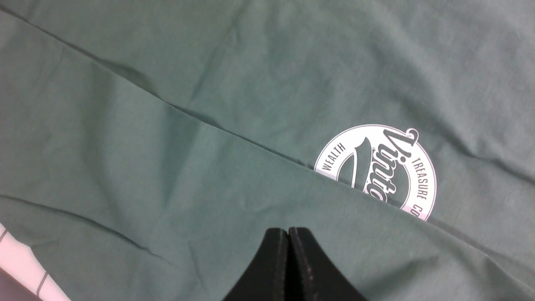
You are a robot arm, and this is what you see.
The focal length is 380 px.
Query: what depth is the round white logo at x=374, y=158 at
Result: 26.1 cm
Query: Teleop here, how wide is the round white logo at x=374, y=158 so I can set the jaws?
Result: 4.9 cm
